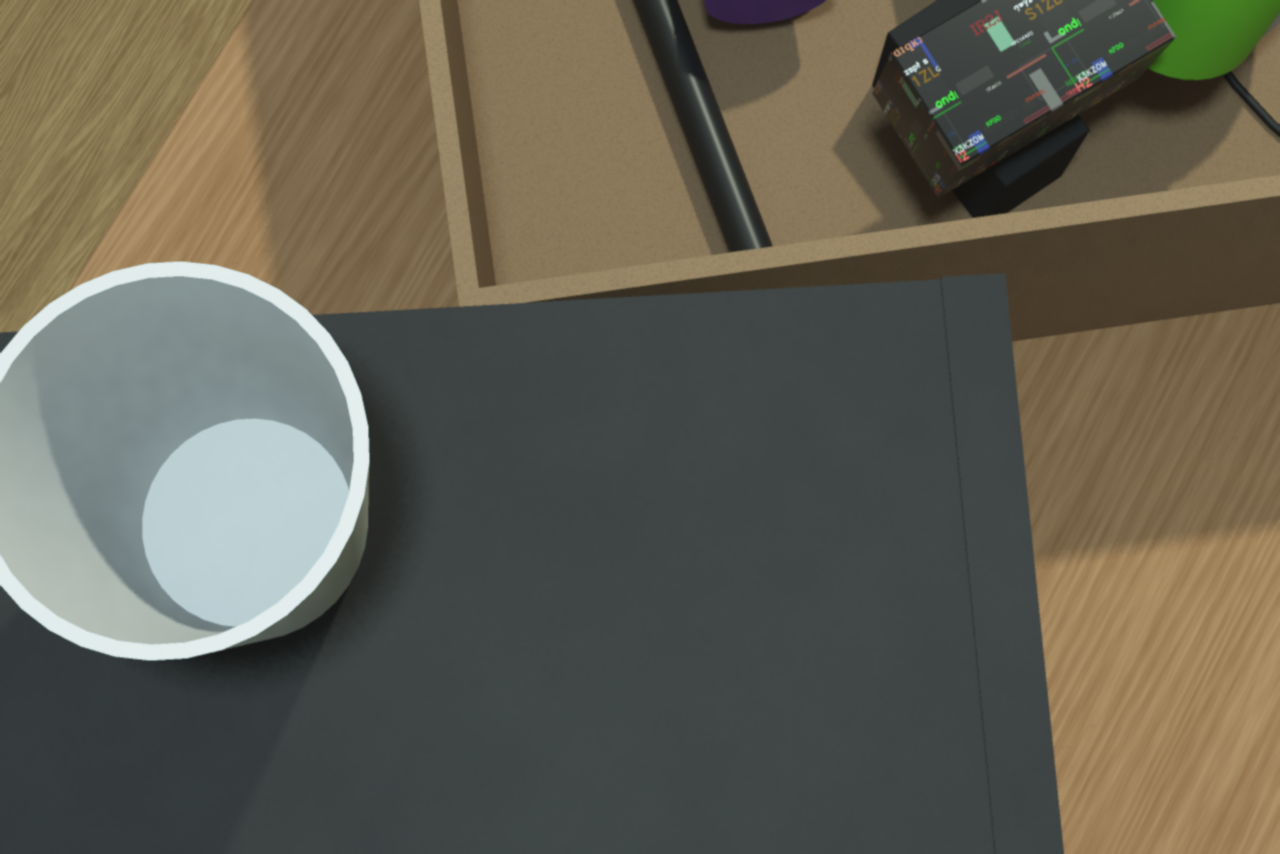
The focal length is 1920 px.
The range from the camera to the cup at x=178, y=464 is 466 mm.
Weighing the spot at pixel x=362, y=303 against the box at x=1011, y=77 for camera distance, the nearer is the box at x=1011, y=77.
The spot at pixel x=658, y=179 has a depth from the camera of 1123 mm.
Looking at the spot at pixel x=775, y=610 and the spot at pixel x=754, y=206, the one further back is the spot at pixel x=754, y=206.
The distance from the camera to the spot at pixel x=1115, y=318 is 1086 mm.
In this image, the depth of the spot at pixel x=842, y=38 is roughly 1141 mm.
